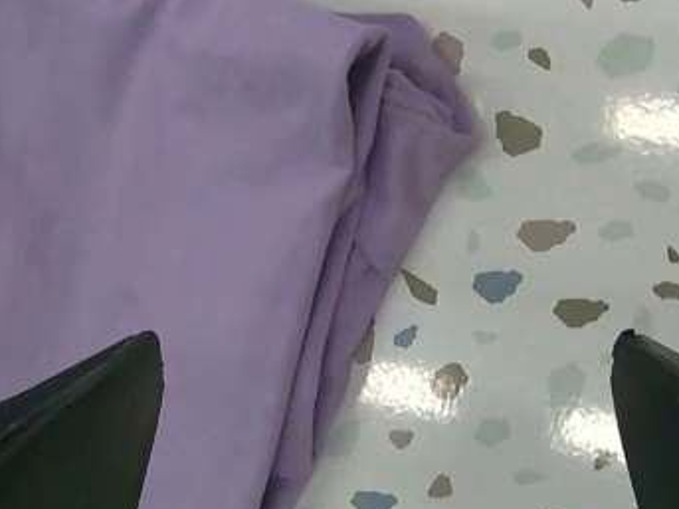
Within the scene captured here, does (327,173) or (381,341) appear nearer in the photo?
(327,173)

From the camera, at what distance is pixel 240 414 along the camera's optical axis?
29.6cm

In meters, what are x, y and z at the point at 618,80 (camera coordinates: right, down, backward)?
(0.099, -0.061, -0.269)

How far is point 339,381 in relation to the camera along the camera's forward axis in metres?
0.31

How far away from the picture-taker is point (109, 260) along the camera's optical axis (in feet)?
1.09

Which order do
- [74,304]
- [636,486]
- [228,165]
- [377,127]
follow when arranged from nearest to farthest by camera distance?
[636,486] < [377,127] < [228,165] < [74,304]

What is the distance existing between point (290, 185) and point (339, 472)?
0.12 metres

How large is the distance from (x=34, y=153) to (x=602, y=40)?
9.34 inches

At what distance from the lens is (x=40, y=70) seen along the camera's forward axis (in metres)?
0.33

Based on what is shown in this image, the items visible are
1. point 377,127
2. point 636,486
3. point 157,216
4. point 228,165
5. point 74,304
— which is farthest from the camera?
point 74,304

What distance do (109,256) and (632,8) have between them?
8.92 inches

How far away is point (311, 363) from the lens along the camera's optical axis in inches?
11.54

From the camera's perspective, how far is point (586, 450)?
27.6cm

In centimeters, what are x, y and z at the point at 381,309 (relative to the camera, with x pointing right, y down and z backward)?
(1.7, 2.2, -31.0)

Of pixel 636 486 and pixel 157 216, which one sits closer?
pixel 636 486

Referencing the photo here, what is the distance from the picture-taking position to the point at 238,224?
297mm

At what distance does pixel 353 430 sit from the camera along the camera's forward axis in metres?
0.32

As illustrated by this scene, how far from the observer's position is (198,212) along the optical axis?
308 mm

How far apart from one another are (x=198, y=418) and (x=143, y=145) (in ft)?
0.37

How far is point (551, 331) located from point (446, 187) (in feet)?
0.22

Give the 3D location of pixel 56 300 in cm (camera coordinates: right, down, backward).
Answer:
(-12.3, 2.0, -34.7)

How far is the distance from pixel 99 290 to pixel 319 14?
6.07 inches

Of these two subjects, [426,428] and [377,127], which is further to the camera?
[426,428]
